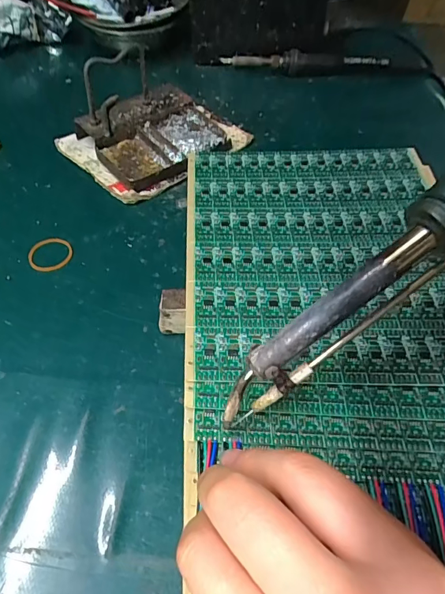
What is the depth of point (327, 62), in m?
0.44
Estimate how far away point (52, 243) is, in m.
0.32
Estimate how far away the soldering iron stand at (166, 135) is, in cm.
36.4
